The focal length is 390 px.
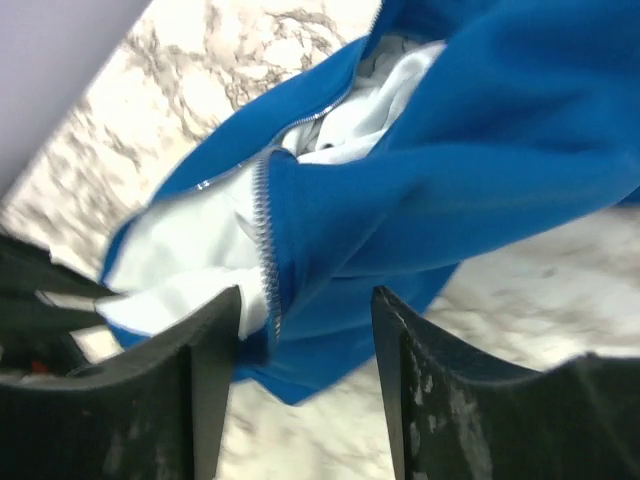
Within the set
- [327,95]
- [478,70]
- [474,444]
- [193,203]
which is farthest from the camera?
[193,203]

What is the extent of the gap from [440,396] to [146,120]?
0.579m

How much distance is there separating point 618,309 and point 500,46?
23.8 centimetres

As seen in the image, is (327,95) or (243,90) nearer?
(327,95)

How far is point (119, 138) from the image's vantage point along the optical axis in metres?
0.548

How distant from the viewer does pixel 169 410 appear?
73 mm

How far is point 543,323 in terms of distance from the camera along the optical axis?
33.0 cm

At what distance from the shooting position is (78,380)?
2.47 inches

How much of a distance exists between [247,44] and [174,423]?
51.9 cm

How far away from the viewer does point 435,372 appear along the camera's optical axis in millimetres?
70

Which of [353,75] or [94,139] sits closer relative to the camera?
[353,75]

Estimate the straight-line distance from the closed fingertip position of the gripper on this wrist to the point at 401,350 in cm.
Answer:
6.9

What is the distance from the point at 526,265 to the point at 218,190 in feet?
1.097

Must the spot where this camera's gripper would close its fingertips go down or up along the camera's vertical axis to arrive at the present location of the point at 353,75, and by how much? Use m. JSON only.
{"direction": "up", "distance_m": 0.168}

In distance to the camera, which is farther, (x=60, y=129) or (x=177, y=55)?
(x=60, y=129)

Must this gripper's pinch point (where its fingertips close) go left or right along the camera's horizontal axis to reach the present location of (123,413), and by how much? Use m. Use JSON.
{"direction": "left", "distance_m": 0.023}

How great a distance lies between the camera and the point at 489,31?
21.3 cm

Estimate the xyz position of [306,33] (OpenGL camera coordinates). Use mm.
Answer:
(-20, 254, -472)

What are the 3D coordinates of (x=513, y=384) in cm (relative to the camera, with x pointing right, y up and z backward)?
(2.0, -1.5, -4.0)

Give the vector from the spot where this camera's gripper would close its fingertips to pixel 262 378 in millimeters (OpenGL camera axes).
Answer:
(-50, -105, -210)

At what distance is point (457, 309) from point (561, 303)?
0.278ft

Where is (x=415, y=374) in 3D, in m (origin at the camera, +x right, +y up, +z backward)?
(0.016, -0.023, -0.069)

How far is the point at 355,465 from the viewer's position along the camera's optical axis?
36.1 cm

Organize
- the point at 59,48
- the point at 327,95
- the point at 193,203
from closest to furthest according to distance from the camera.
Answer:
1. the point at 327,95
2. the point at 193,203
3. the point at 59,48

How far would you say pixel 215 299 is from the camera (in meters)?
0.127

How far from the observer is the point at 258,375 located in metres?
0.361
